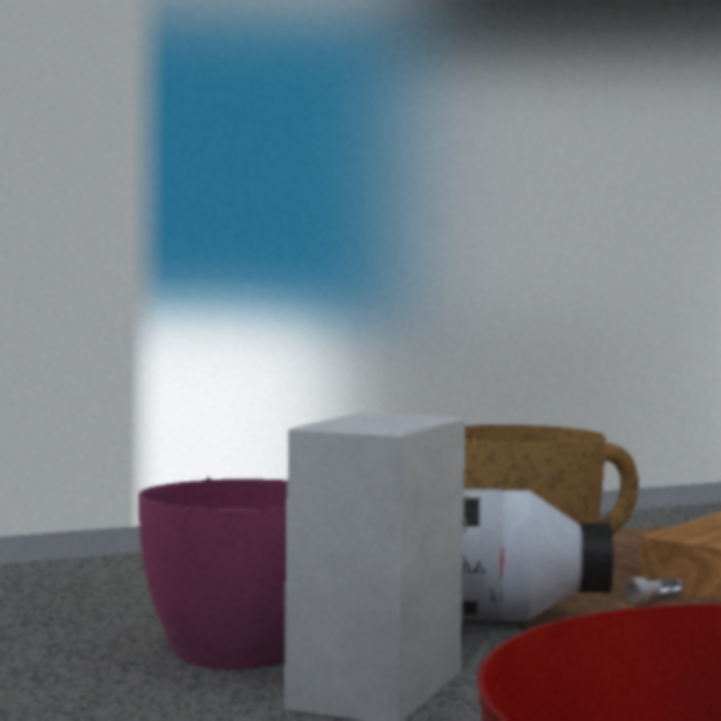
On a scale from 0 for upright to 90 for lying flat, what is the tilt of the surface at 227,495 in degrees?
2
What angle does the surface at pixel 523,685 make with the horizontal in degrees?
79
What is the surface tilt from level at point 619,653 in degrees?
79
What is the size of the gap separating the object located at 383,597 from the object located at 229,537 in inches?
0.3
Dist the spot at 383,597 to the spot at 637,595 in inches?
7.8
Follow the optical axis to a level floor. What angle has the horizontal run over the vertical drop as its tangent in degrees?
87
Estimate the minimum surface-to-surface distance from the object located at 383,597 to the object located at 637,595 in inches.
5.2
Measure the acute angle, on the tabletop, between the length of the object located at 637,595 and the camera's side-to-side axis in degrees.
27
